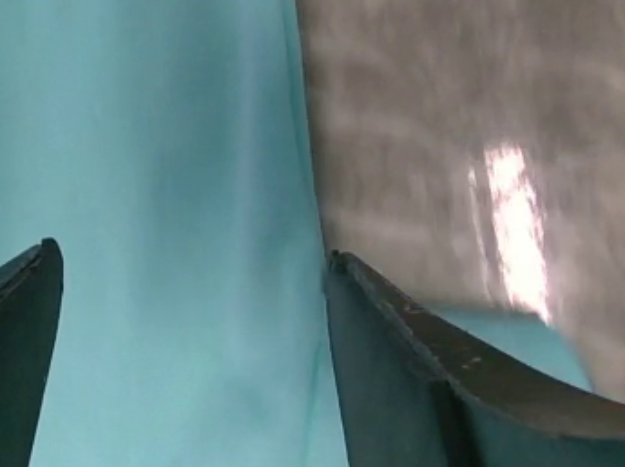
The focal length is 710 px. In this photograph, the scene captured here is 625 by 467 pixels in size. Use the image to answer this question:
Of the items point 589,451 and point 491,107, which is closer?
point 589,451

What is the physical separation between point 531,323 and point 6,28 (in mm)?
175

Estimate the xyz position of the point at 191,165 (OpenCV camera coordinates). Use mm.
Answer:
(-36, -20, 205)

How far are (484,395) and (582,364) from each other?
147mm

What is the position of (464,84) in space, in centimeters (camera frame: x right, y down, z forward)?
(4.1, -4.1, 19.9)

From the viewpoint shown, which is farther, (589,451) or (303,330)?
(303,330)

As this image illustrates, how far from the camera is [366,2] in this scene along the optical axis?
0.195m

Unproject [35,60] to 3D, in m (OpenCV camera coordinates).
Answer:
(-0.082, -0.052, 0.200)

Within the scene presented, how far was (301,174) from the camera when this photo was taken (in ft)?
0.671

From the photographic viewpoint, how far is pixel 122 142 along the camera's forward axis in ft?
0.669

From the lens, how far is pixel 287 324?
213 mm

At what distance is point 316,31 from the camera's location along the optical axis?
0.197 meters

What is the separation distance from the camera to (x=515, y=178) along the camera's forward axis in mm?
204

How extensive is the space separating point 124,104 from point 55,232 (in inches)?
1.78

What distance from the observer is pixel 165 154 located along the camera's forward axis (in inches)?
8.04

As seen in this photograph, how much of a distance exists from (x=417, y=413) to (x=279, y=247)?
0.412 feet

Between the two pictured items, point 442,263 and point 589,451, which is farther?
point 442,263

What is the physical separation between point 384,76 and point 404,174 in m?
0.028

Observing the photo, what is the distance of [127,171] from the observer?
0.674 feet

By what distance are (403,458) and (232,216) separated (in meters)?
0.124

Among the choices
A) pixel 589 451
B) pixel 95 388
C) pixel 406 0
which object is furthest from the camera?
pixel 95 388

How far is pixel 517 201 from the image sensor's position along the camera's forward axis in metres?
0.205

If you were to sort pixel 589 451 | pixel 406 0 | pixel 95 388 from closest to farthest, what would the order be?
pixel 589 451
pixel 406 0
pixel 95 388
